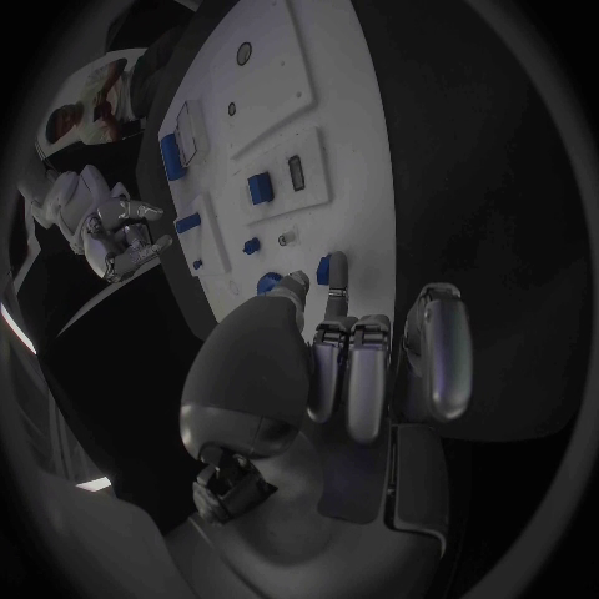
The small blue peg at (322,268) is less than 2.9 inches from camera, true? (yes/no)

no

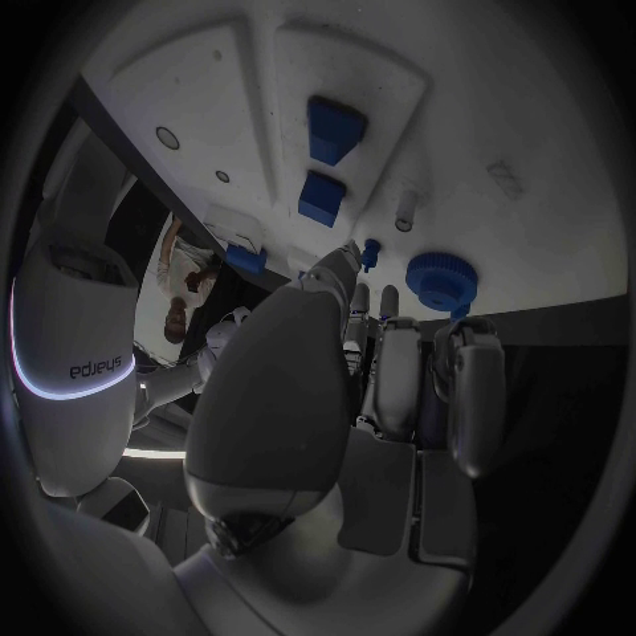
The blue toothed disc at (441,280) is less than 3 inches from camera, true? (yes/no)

no

